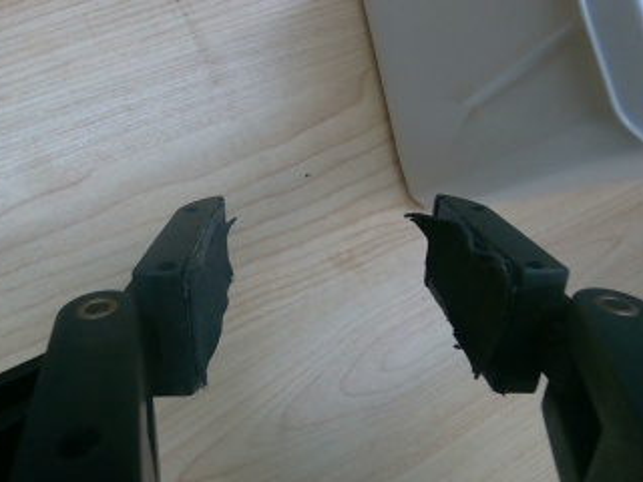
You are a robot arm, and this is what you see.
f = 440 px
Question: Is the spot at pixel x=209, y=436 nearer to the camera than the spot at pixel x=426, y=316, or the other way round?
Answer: spot at pixel x=209, y=436

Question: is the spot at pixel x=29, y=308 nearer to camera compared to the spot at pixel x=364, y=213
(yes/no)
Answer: yes

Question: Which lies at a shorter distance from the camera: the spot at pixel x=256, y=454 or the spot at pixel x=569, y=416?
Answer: spot at pixel x=569, y=416

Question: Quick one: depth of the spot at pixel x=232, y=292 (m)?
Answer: 0.193

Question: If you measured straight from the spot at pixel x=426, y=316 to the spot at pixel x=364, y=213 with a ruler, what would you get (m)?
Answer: 0.059

